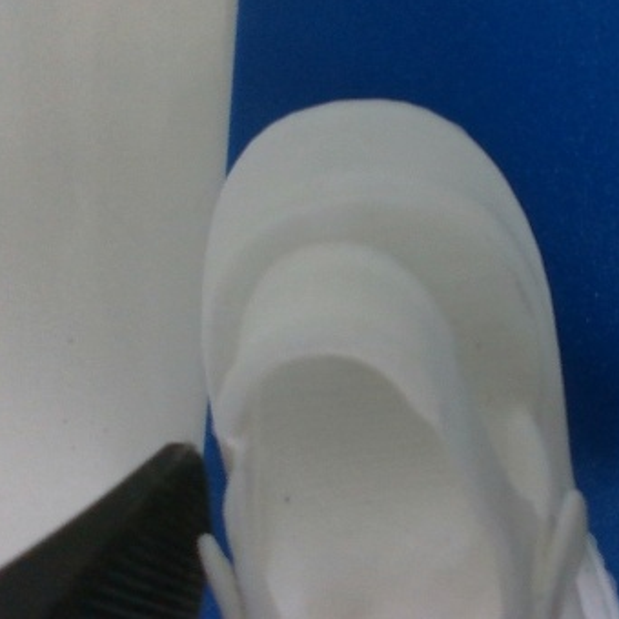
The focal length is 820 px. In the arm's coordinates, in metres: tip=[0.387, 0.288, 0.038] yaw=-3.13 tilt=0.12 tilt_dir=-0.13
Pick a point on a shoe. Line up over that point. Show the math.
Shoe: at (405, 507)
Where the gripper would land: (440, 488)
Gap right in the picture ~ -0.005 m
Gap up in the picture ~ -0.003 m
Picture right, in the arm's axes = (cos(yaw), sin(yaw)) = (cos(-3.13), sin(-3.13)) = (-1.000, -0.012)
Picture up, in the arm's axes = (-sin(yaw), cos(yaw)) = (0.012, -1.000)
Move = gap right * picture right + gap up * picture up = -0.005 * (-1.000, -0.012) + (-0.003) * (0.012, -1.000) = (0.005, 0.003) m
Goal = tip + move = (0.387, 0.288) + (0.005, 0.003) = (0.392, 0.291) m
Distance to move = sqrt(0.005**2 + 0.003**2) = 0.006 m
Lined up before the move (within 0.02 m)? 0.006 < 0.02, so yes
